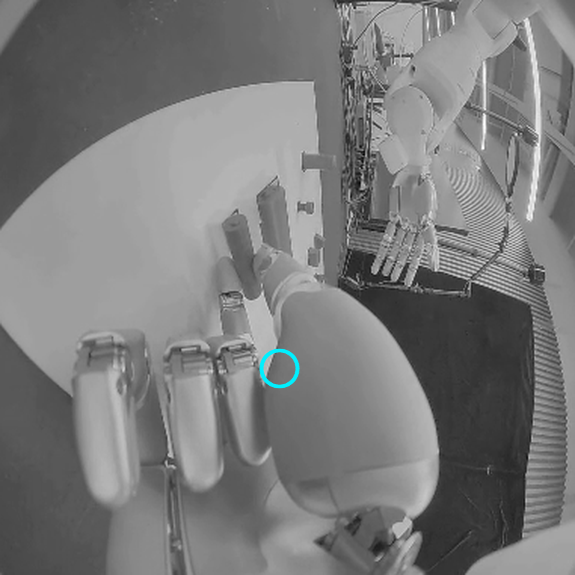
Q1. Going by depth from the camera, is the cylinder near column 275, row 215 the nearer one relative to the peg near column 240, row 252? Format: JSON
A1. {"answer": false}

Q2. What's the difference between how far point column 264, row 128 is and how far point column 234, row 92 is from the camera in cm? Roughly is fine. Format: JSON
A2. {"answer_cm": 4}

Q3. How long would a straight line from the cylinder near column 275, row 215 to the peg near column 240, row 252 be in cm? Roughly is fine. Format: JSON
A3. {"answer_cm": 4}

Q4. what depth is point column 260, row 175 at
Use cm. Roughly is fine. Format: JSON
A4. {"answer_cm": 19}

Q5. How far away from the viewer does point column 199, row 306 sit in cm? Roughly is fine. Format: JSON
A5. {"answer_cm": 14}

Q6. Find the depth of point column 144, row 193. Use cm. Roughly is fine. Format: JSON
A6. {"answer_cm": 9}

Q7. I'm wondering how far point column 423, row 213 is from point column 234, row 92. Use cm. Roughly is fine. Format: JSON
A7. {"answer_cm": 32}

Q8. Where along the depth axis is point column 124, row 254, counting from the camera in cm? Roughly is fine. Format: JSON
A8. {"answer_cm": 8}

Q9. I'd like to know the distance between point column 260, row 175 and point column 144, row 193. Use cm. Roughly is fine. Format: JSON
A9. {"answer_cm": 12}

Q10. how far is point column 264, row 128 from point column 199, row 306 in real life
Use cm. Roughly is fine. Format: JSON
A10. {"answer_cm": 15}

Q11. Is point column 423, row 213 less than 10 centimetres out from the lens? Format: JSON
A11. {"answer": false}

